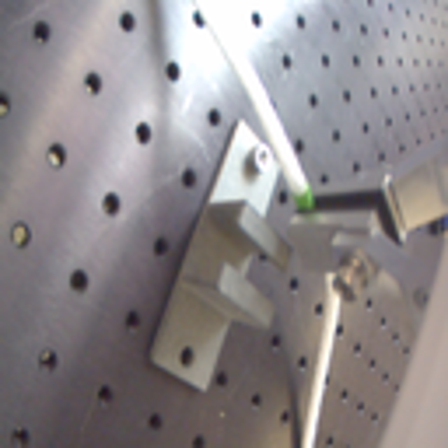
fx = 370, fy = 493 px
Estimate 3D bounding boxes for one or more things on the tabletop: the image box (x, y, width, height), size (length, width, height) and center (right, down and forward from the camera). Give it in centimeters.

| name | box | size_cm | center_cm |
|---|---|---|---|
| silver metal bracket | [150, 122, 140, 266] | [8.5, 3.0, 2.8] | [0.5, 1.0, 14.8] |

